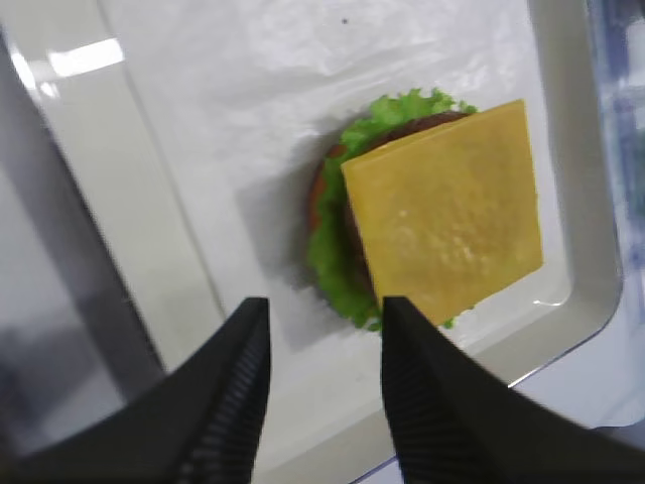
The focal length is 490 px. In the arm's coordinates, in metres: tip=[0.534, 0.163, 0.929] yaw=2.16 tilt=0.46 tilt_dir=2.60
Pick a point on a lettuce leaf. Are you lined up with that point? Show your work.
Lettuce leaf: pixel (330, 256)
Going straight down, the gripper lands at: (224, 243)
Error right in the image: about 0.039 m
Error up in the image: about -0.004 m
Image right, in the arm's axes = (cos(yaw), sin(yaw)) = (cos(2.16), sin(2.16)) = (-0.556, 0.831)
Image up, in the arm's axes = (-sin(yaw), cos(yaw)) = (-0.831, -0.556)
Move = error right * image right + error up * image up = 0.039 * (-0.556, 0.831) + (-0.004) * (-0.831, -0.556) = (-0.018, 0.035) m
New position = tip + move = (0.534, 0.163) + (-0.018, 0.035) = (0.516, 0.198) m
Length of the move = sqrt((-0.018)^2 + 0.035^2) = 0.039 m
Lined up (within 0.02 m)? 0.039 >= 0.02, so no
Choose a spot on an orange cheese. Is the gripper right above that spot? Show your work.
Orange cheese: pixel (444, 197)
Going straight down, the gripper lands at: (224, 243)
Error right in the image: about 0.079 m
Error up in the image: about 0.022 m
Image right, in the arm's axes = (cos(yaw), sin(yaw)) = (cos(2.16), sin(2.16)) = (-0.556, 0.831)
Image up, in the arm's axes = (-sin(yaw), cos(yaw)) = (-0.831, -0.556)
Move = error right * image right + error up * image up = 0.079 * (-0.556, 0.831) + 0.022 * (-0.831, -0.556) = (-0.062, 0.053) m
New position = tip + move = (0.534, 0.163) + (-0.062, 0.053) = (0.472, 0.216) m
Length of the move = sqrt((-0.062)^2 + 0.053^2) = 0.082 m
Lined up (within 0.02 m)? 0.082 >= 0.02, so no
